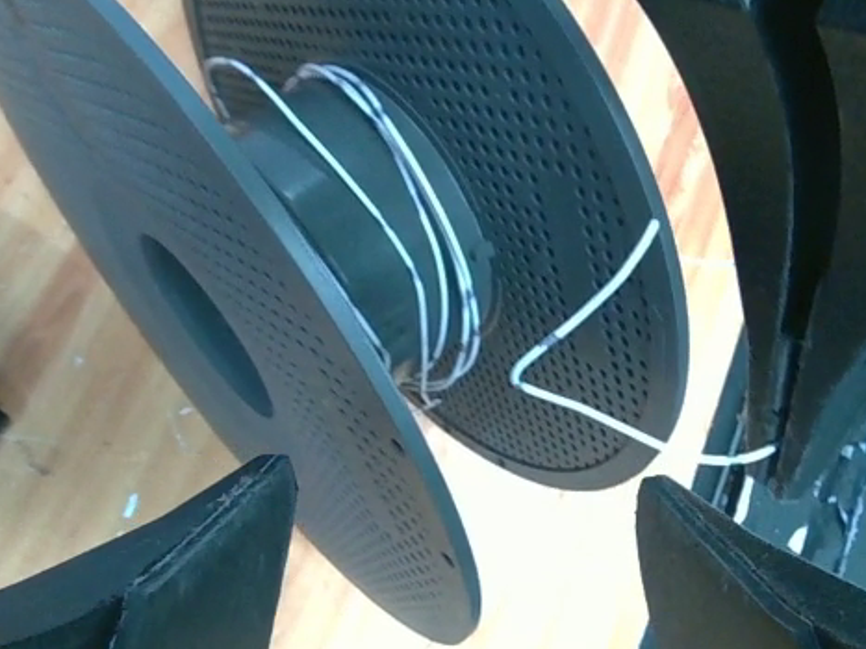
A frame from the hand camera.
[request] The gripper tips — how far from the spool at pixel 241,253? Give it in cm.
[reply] approx 6 centimeters
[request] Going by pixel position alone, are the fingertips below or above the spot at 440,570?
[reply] above
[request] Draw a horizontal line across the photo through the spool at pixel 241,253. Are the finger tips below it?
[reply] yes
